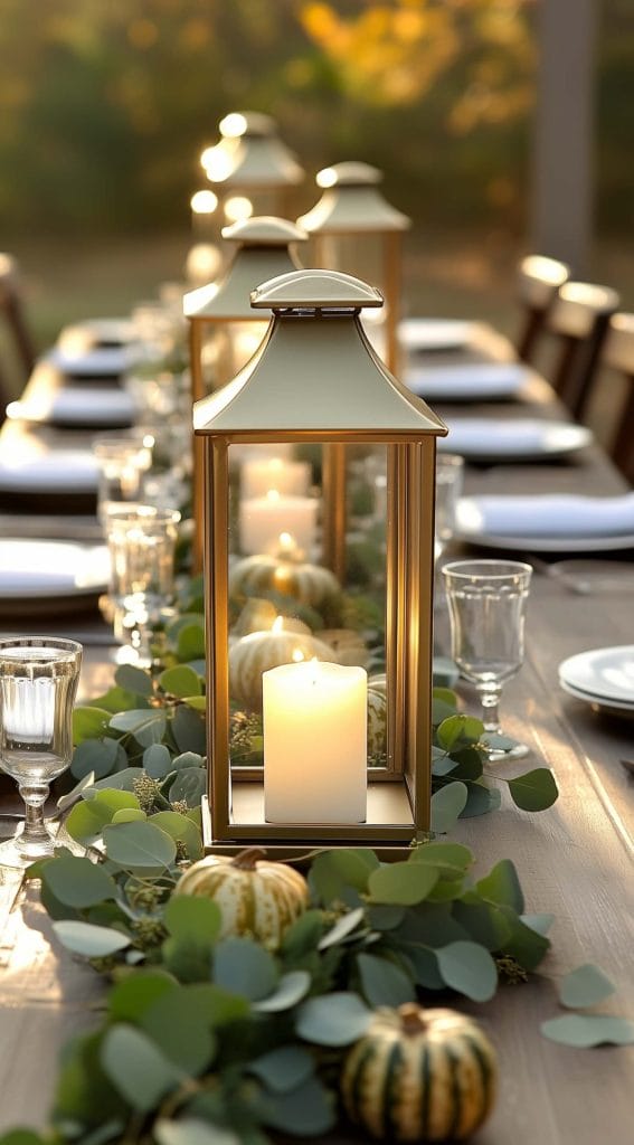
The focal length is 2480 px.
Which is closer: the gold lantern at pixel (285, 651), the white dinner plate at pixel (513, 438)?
the gold lantern

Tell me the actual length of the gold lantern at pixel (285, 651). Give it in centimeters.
40.9cm

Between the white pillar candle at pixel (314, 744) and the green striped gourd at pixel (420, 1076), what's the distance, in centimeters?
36.1cm

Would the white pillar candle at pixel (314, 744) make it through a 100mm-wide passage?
yes

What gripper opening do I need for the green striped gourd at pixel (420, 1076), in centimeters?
9.1cm

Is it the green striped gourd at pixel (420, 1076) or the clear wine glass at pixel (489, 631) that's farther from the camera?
the clear wine glass

